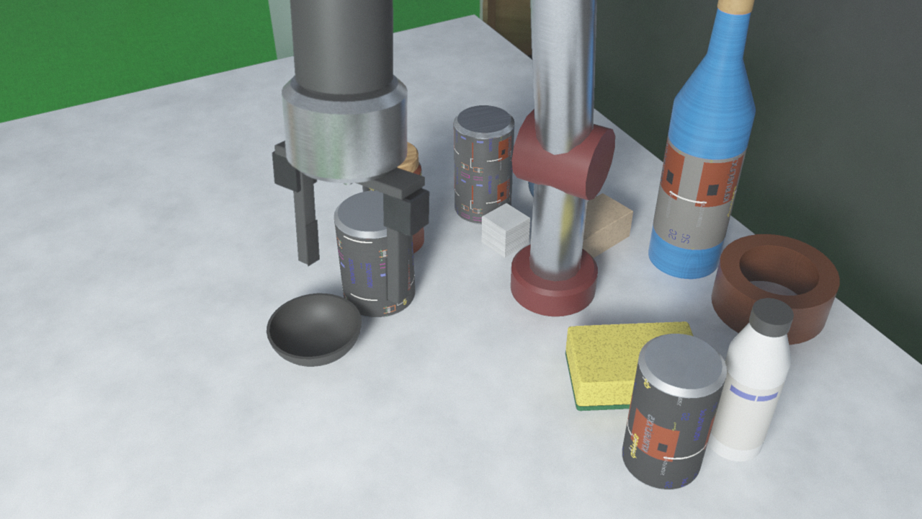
How much distance lies between the bowl at pixel [314, 329] and the bottle at pixel [753, 381], point to point? Measure in mm. 414 millimetres
From the camera, how far is the spot at [637, 396]? Measure in mm. 673 millimetres
The bowl at pixel [314, 329] closer than 2000 millimetres to the lens? Yes
How long would a straight line from the spot at [743, 348] to the can at pixel [672, 410] be? Measure in mm. 79 millimetres
How far away does the can at pixel [672, 410] sit from the point where this was shot? Measure in mm. 649 millimetres
Would you say the spot at [410, 156] or the bottle at pixel [753, 381] is farther from the camera? The spot at [410, 156]
Work out how far the spot at [666, 483] is from the spot at [422, 148]. Measure in mm. 567 millimetres
